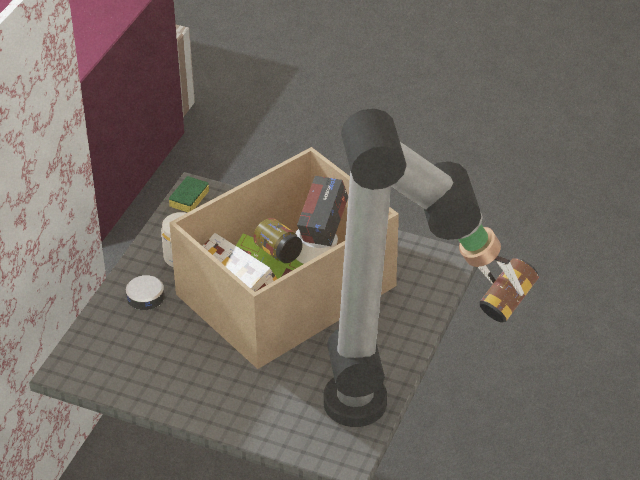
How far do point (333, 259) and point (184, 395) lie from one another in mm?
430

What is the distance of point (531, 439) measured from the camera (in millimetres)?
4560

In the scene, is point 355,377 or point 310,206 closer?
point 355,377

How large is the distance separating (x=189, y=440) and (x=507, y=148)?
2.393 meters

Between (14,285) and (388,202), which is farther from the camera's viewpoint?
(14,285)

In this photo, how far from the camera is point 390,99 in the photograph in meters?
5.702

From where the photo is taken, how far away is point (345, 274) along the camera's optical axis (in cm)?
317.0

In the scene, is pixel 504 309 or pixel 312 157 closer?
pixel 504 309

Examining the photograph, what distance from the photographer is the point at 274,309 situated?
11.307 ft

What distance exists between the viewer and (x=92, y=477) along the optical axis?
4.471 metres

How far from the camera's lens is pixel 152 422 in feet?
11.213

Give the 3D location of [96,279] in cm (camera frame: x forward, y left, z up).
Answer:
(435.9, 59.7, -10.6)

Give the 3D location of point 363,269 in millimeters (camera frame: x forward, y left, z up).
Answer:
(3131, -83, -57)

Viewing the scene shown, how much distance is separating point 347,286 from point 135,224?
2.155 m

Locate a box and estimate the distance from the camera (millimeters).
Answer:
(323, 210), 3540 millimeters

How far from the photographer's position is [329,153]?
548.7 centimetres

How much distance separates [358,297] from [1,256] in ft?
3.424

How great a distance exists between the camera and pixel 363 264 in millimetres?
3122
